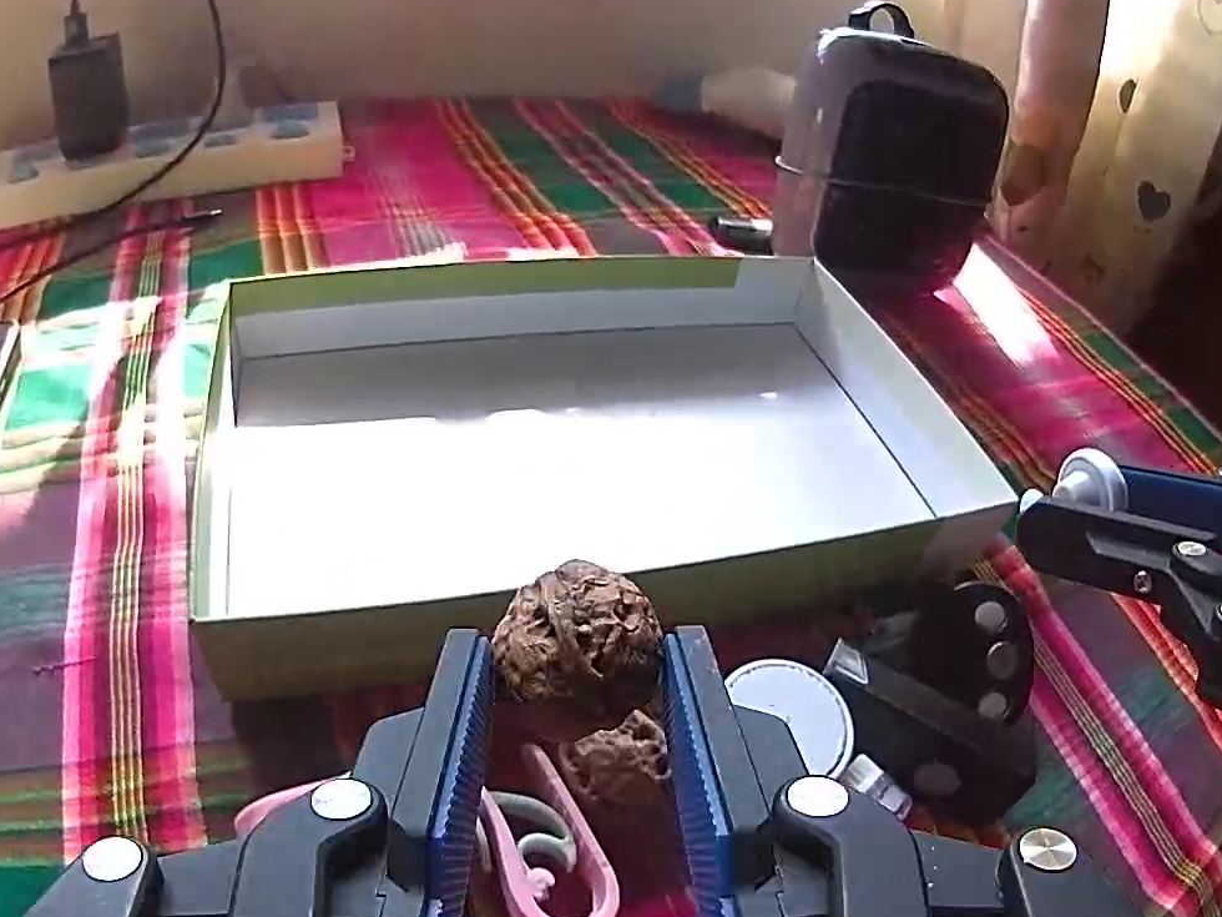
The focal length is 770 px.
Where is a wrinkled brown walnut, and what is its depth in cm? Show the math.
Position in the image: (577, 634)
Opposite edges: (512, 699), (647, 597)
Span in pixels = sqrt((647 - 512)**2 + (699 - 597)**2) = 169 px
True span ~ 2.7 cm
Depth = focal length * true span / span in pixels = 770 * 2.7 / 169 = 12.3 cm
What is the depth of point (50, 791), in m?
0.15
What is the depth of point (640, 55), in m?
0.56
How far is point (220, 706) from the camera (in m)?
0.17
